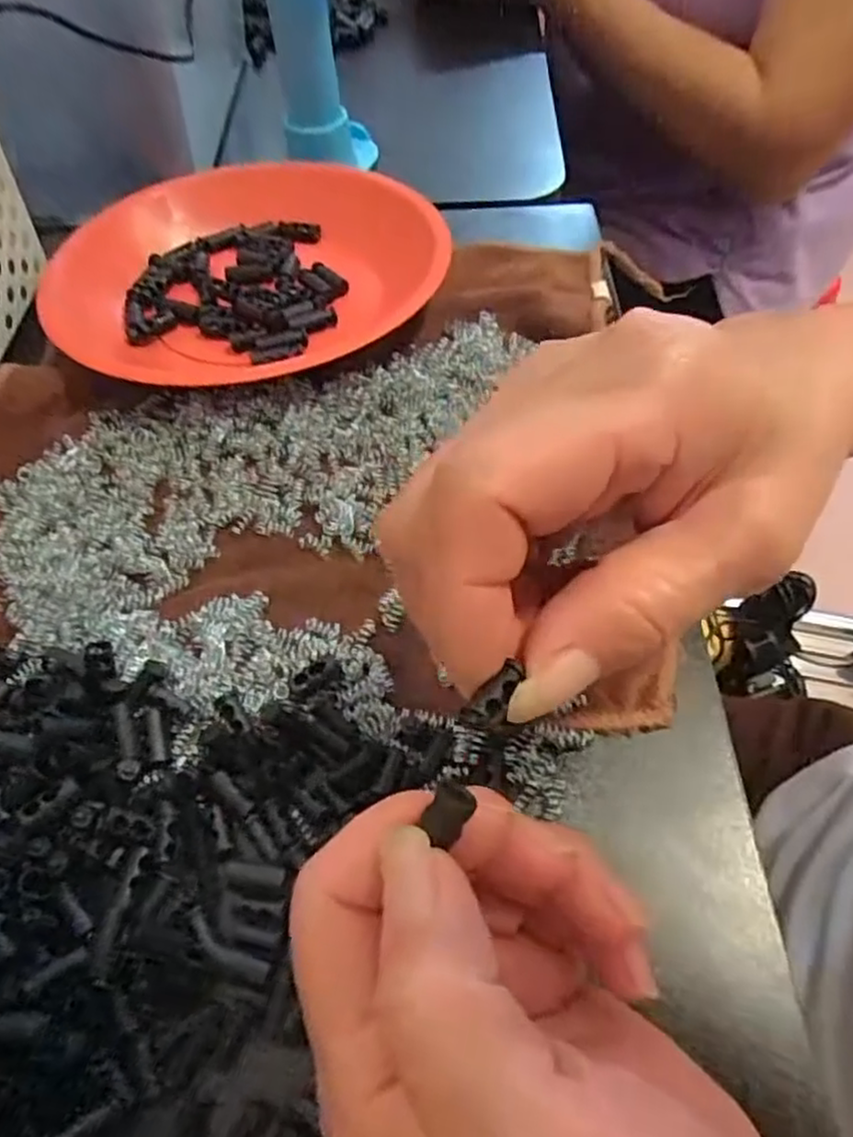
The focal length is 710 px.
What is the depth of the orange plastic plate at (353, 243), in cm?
36.7
